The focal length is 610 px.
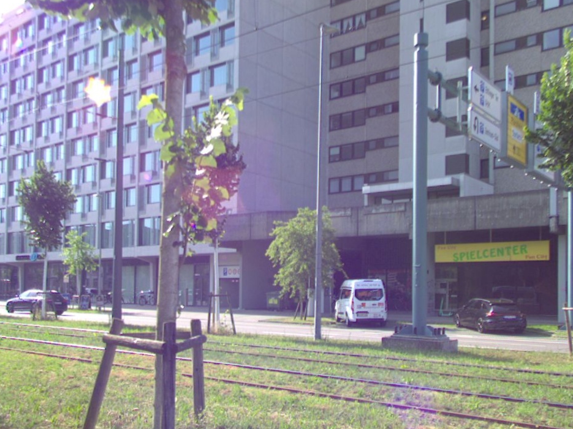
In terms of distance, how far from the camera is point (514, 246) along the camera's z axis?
34.0 metres

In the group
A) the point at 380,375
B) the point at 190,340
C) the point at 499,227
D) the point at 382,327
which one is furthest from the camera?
the point at 499,227

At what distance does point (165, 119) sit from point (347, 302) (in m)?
28.3

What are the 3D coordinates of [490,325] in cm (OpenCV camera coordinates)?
(859, 461, 2633)

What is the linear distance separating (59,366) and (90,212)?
166 ft

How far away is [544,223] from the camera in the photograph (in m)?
31.8

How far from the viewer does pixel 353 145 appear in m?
54.4

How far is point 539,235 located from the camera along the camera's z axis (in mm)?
38746

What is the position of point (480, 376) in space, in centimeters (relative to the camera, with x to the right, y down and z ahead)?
(300, 246, 962)

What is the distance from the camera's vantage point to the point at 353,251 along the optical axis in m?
49.1

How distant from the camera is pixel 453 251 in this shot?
36071mm

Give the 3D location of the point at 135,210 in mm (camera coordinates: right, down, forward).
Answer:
(-13213, -334, 52815)

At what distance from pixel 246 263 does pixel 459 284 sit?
15.2 meters

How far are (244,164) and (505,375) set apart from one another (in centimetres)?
1091

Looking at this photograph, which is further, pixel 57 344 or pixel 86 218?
pixel 86 218

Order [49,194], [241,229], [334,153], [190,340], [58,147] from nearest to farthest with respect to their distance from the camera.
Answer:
[190,340]
[49,194]
[241,229]
[334,153]
[58,147]

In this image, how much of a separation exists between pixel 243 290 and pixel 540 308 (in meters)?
19.9

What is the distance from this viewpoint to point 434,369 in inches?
424

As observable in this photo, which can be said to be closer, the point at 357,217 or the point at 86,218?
the point at 357,217

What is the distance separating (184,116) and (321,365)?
804 cm

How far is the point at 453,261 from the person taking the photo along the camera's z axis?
118 feet

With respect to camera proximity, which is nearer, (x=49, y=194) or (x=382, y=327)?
(x=49, y=194)

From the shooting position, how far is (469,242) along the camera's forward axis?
4118 centimetres
